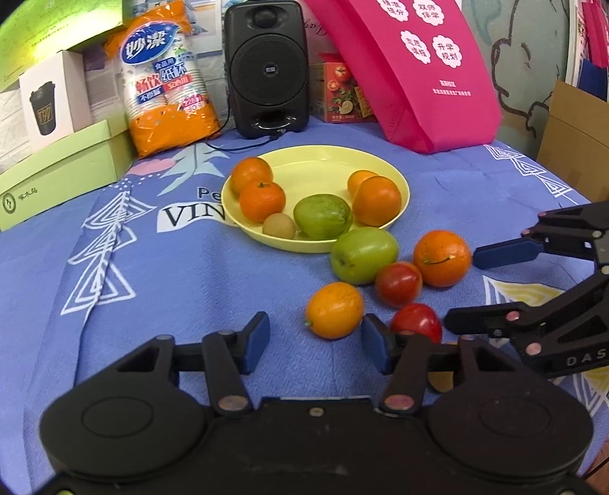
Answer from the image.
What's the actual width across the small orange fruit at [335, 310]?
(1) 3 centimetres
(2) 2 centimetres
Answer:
(1)
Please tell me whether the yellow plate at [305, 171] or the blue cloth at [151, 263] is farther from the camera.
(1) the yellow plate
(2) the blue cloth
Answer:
(1)
